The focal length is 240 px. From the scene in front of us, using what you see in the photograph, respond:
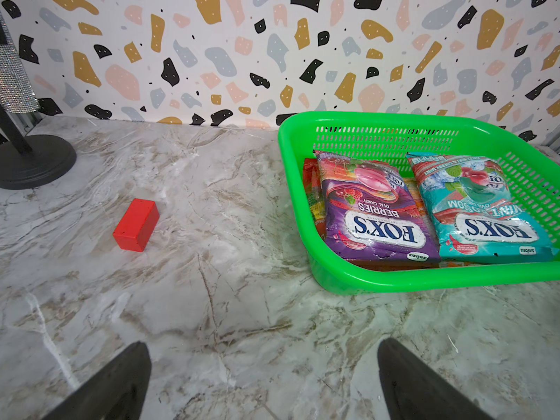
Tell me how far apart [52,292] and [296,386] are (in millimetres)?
269

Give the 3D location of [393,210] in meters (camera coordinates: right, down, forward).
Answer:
(0.130, 0.002, 0.283)

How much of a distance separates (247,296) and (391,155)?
0.311 m

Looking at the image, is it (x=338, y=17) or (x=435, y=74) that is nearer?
(x=338, y=17)

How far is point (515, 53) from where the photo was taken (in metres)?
0.483

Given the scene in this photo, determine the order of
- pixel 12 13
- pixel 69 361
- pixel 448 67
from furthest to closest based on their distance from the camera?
pixel 448 67 → pixel 12 13 → pixel 69 361

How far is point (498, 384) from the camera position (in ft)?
0.811

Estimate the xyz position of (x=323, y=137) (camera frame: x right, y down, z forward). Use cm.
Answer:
(6.3, -10.1, 36.4)

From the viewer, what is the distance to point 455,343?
26.8 centimetres

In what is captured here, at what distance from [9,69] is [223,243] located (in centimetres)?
33.2

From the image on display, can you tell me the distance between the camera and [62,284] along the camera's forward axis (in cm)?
23.9

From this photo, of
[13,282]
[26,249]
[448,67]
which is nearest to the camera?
[13,282]

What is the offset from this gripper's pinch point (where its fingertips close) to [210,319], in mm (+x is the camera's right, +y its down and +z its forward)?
(-67, 55, 148)

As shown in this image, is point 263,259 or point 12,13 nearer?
point 263,259

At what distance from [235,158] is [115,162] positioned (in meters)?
0.196

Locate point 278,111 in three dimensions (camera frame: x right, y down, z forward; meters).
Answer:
(-0.006, -0.192, 0.503)

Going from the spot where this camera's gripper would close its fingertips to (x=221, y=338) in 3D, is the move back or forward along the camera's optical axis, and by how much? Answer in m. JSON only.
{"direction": "forward", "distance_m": 0.138}

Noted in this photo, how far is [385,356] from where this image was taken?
0.090 m

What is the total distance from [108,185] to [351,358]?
384mm

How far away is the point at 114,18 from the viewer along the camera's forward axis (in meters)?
0.365

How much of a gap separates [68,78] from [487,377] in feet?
2.375

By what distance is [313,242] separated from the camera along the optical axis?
20.6 centimetres

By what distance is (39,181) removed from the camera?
312 mm

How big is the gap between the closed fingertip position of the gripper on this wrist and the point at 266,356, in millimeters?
157

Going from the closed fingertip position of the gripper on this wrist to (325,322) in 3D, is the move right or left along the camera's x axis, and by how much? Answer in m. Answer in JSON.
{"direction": "right", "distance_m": 0.055}

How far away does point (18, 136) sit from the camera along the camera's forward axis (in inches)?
12.20

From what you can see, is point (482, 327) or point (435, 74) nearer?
point (482, 327)
